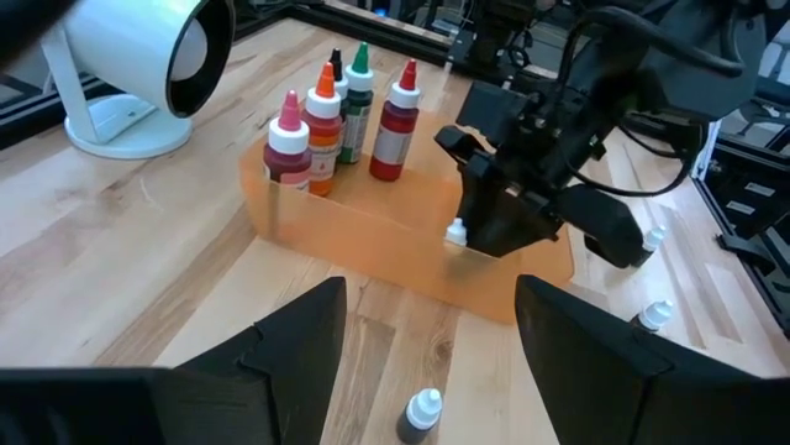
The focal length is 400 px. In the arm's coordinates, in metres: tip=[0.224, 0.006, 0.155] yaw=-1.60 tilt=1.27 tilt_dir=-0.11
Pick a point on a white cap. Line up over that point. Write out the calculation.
White cap: pixel (424, 408)
Where the gripper would land: below the image
Offset right in the image ≈ 0.035 m
Offset up in the image ≈ 0.033 m
Image right, in the arm's axes = (cos(yaw), sin(yaw)) = (cos(-1.60), sin(-1.60)) = (-0.029, -1.000)
Image up, in the arm's axes = (-sin(yaw), cos(yaw)) = (1.000, -0.029)
Move = offset right × image right + offset up × image up = 0.035 × (-0.029, -1.000) + 0.033 × (1.000, -0.029) = (0.032, -0.036) m
Target = tip + move = (0.224, 0.006) + (0.032, -0.036) = (0.256, -0.030) m
Distance to move = √(0.032² + (-0.036)²) = 0.048 m
Lined up before moving (within 0.02 m)? 0.048 ≥ 0.02, so no
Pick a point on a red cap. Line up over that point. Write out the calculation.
Red cap: pixel (289, 122)
Where the gripper would land: below the image
Offset right in the image ≈ -0.074 m
Offset up in the image ≈ 0.177 m
Image right, in the arm's axes = (cos(yaw), sin(yaw)) = (cos(-1.60), sin(-1.60)) = (-0.029, -1.000)
Image up, in the arm's axes = (-sin(yaw), cos(yaw)) = (1.000, -0.029)
Move = offset right × image right + offset up × image up = -0.074 × (-0.029, -1.000) + 0.177 × (1.000, -0.029) = (0.179, 0.069) m
Target = tip + move = (0.224, 0.006) + (0.179, 0.069) = (0.403, 0.075) m
Distance to move = √(0.179² + 0.069²) = 0.192 m
Lined up before moving (within 0.02 m)? 0.192 ≥ 0.02, so no
